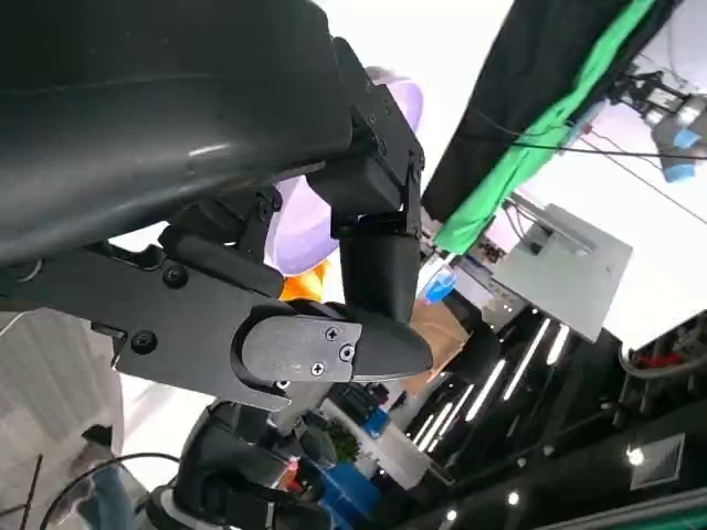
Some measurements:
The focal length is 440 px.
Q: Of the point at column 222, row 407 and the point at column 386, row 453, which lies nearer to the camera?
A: the point at column 222, row 407
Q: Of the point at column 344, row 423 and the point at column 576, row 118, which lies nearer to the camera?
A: the point at column 576, row 118
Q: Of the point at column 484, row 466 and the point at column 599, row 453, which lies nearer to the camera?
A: the point at column 599, row 453
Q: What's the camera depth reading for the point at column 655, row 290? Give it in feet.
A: approximately 7.1 feet
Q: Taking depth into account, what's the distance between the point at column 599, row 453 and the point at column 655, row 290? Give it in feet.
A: approximately 7.6 feet
